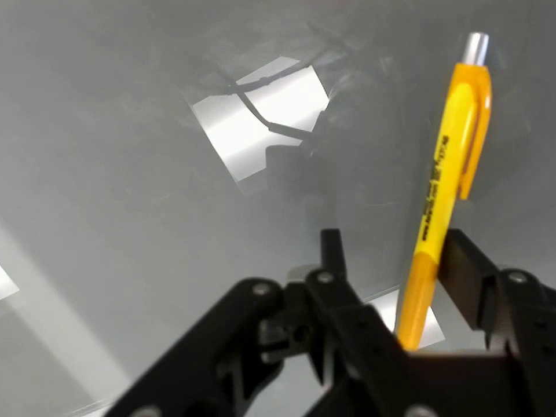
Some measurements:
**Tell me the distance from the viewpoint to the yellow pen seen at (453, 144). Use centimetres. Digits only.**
14

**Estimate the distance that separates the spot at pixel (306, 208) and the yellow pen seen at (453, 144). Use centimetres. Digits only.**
6

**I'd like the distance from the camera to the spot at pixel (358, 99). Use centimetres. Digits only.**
15

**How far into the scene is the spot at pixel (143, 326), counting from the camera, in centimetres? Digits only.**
20

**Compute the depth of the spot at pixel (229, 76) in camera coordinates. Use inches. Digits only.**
6

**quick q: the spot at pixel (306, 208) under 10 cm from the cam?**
No.

